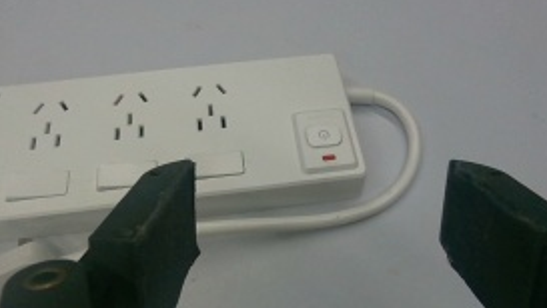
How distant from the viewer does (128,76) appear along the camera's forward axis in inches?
10.07

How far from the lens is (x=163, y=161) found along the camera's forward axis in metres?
0.224

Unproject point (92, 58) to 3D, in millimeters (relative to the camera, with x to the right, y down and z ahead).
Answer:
(-122, -64, 297)

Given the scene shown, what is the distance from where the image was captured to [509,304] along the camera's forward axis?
76 millimetres

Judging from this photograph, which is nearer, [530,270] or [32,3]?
[530,270]

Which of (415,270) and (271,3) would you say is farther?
(271,3)

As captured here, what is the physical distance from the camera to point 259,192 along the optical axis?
21.9 cm

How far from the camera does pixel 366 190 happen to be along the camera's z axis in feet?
0.789

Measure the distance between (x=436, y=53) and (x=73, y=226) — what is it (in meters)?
0.250

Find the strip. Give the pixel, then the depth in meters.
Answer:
(146, 136), 0.233 meters

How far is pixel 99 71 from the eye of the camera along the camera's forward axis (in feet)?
0.954

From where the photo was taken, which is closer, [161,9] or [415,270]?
[415,270]

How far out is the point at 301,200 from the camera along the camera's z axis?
0.754 ft

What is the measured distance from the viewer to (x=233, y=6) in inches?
12.71

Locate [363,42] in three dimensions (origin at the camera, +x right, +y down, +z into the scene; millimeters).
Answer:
(63, -77, 303)

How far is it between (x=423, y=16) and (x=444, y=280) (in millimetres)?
194

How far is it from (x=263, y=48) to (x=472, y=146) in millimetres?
149

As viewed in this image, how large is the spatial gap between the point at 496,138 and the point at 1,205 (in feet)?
0.896
